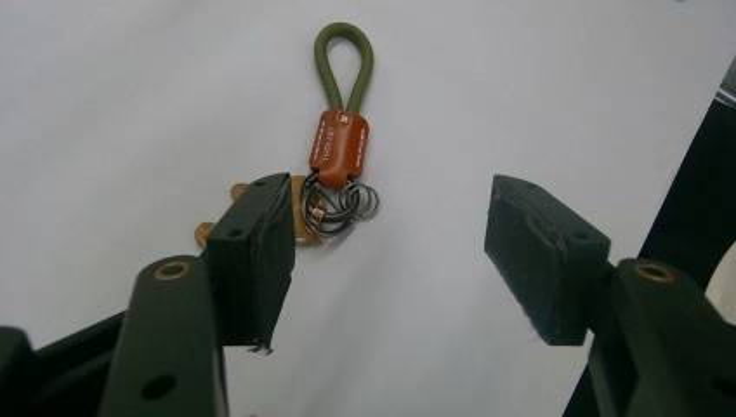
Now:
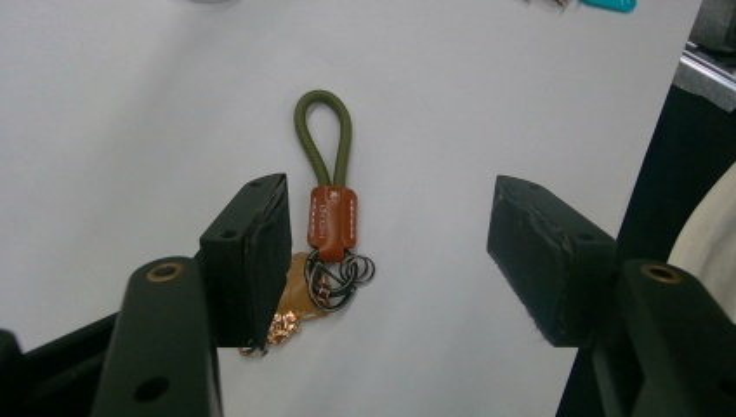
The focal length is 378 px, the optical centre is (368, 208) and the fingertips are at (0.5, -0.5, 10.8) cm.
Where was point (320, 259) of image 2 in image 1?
[319, 181]
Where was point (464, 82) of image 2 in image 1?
[497, 39]
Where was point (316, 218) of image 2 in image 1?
[322, 141]
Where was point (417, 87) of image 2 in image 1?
[447, 36]
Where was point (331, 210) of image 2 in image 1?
[339, 135]
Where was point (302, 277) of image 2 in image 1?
[299, 199]
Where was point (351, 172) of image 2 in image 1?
[367, 102]
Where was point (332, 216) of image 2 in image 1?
[339, 141]
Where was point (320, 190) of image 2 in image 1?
[331, 113]
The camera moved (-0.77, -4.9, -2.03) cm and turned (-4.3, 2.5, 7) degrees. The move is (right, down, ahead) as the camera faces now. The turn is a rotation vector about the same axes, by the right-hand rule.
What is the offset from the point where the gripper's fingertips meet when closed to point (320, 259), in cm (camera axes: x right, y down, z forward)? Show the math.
In image 1: (319, 181)
Lens distortion: small
Without the rotation = (319, 181) rotated by (4.3, -2.5, -7) degrees = (297, 159)
Disparity in y = 159 - 259 = -100 px
Pixels from centre = 159 - 208 = -49 px
Depth = (focal length * move down - pixels from centre * move ahead) / disparity = (378 * (-4.9) - (-49) * (-2.03)) / (-100) = (-1852.2 - 99.47) / (-100) = -1951.67 / (-100) = 19.5 cm
Right of the camera = (x - centre x) * depth / focal length = (320 - 368) * 19.5 / 378 = -2.5 cm
Down from the camera = (y - centre y) * depth / focal length = (259 - 208) * 19.5 / 378 = 2.6 cm
Offset = (right, down, depth) - fingertips = (-2.5, 2.6, 19.5) - (0.5, -0.5, 10.8) = (-3.0, 3.1, 8.7) cm
Is that point where the fingertips would close? no
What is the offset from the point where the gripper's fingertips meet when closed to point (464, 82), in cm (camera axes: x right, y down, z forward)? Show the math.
In image 1: (497, 39)
Lens distortion: small
Without the rotation = (497, 39) rotated by (4.3, -2.5, -7) degrees = (460, -8)
Disparity in y = -8 - 82 = -90 px
Pixels from centre = -8 - 208 = -216 px
Depth = (focal length * move down - pixels from centre * move ahead) / disparity = (378 * (-4.9) - (-216) * (-2.03)) / (-90) = (-1852.2 - 438.48) / (-90) = -2290.68 / (-90) = 25.5 cm
Right of the camera = (x - centre x) * depth / focal length = (464 - 368) * 25.5 / 378 = 6.5 cm
Down from the camera = (y - centre y) * depth / focal length = (82 - 208) * 25.5 / 378 = -8.5 cm
Offset = (right, down, depth) - fingertips = (6.5, -8.5, 25.5) - (0.5, -0.5, 10.8) = (6.0, -8.0, 14.7) cm
Is that point where the fingertips would close? no
